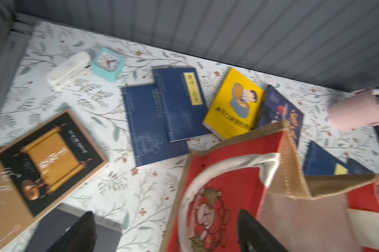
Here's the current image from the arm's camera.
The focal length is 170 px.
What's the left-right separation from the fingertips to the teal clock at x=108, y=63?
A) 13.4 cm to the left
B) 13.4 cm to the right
A)

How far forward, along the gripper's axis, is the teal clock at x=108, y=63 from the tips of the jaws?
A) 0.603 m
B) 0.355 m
B)

